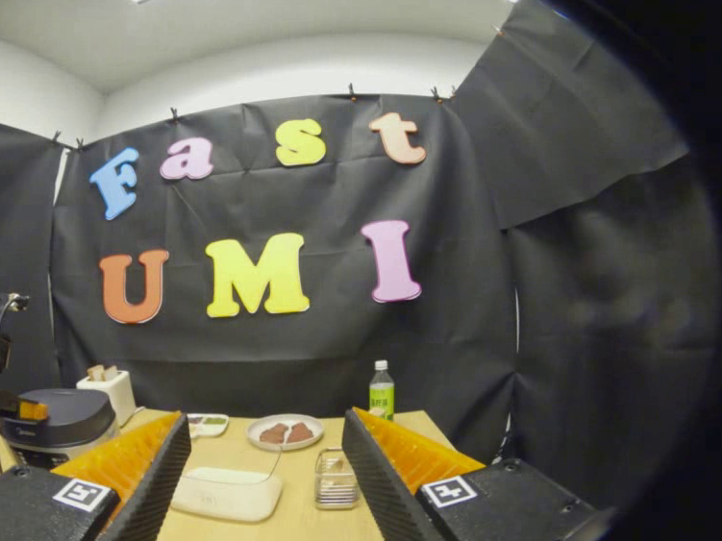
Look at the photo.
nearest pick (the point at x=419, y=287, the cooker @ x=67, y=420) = cooker @ x=67, y=420
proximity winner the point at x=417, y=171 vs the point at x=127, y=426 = point at x=127, y=426
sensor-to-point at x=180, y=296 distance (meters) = 0.957
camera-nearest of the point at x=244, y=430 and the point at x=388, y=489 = point at x=388, y=489
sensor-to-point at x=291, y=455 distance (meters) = 0.573
